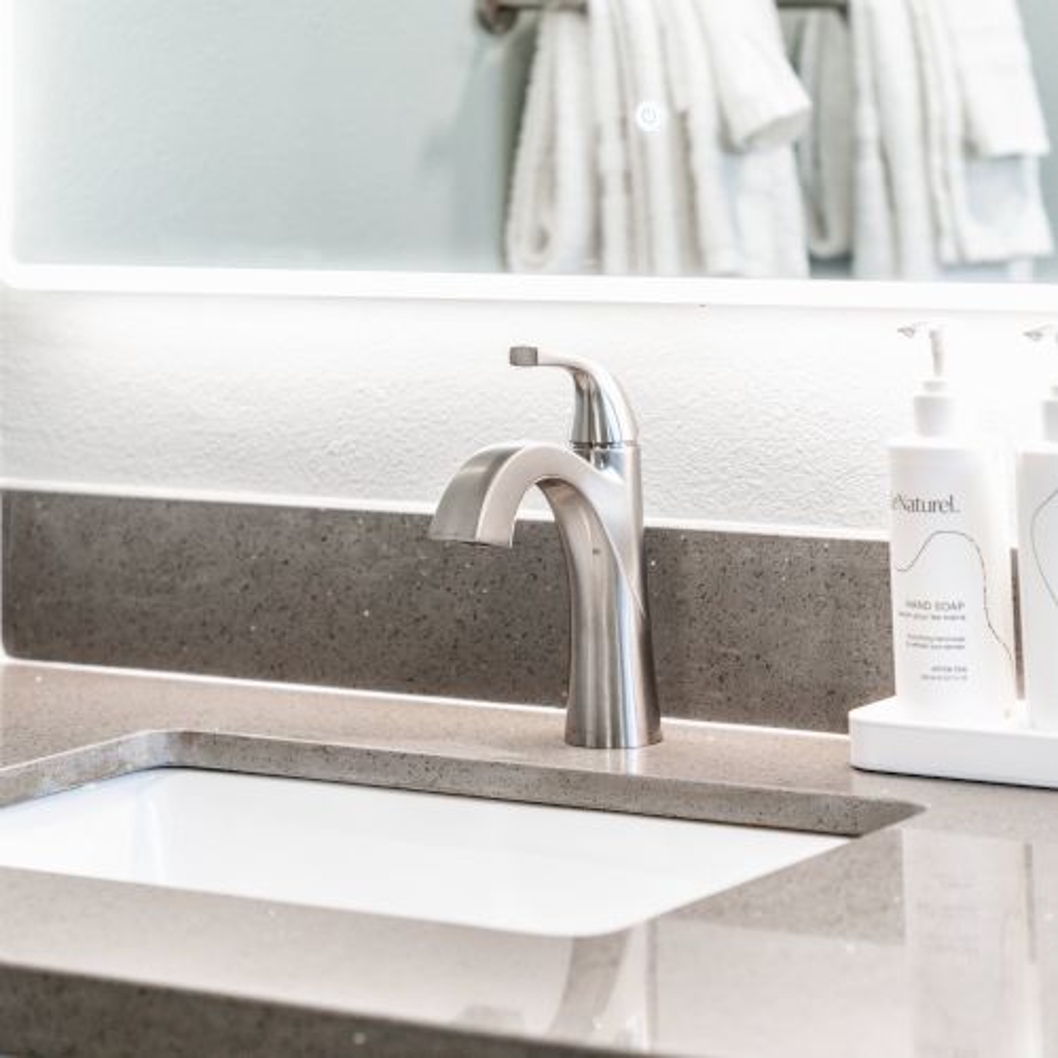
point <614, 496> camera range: 1.67 m
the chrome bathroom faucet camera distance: 1.68 m
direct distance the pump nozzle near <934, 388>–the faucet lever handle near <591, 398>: 0.18 m
